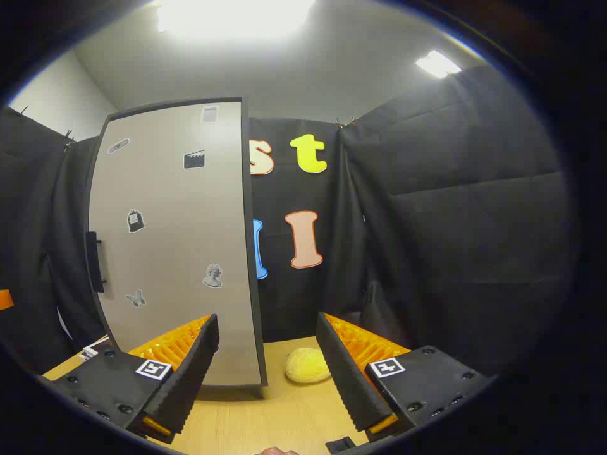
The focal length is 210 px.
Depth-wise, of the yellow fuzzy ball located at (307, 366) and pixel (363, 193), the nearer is the yellow fuzzy ball located at (307, 366).
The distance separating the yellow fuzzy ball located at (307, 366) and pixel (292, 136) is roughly 1.245 metres.
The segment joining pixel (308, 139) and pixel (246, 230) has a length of 0.978 metres.
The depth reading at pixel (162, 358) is 0.062 metres.
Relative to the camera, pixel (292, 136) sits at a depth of 1.083 metres.
